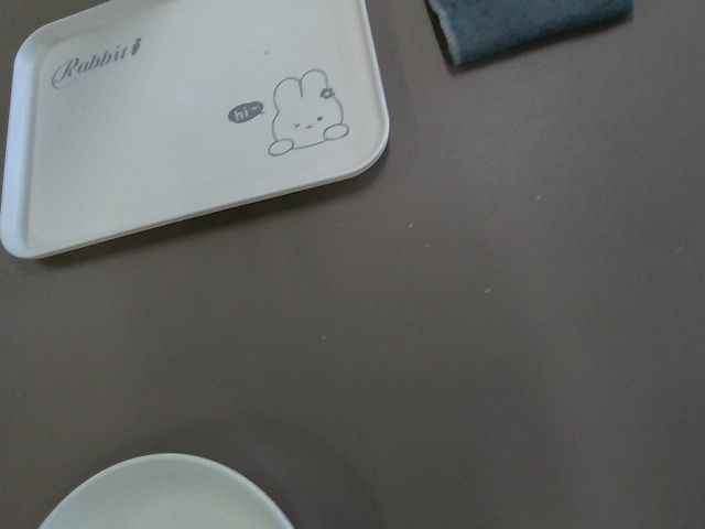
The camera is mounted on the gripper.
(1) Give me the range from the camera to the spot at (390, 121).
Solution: 365 mm
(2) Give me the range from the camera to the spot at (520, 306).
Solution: 308 mm
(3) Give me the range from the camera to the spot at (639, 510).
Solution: 264 mm
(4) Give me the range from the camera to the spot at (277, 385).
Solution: 325 mm
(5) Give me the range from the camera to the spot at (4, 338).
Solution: 378 mm
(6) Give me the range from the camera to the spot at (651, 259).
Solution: 300 mm
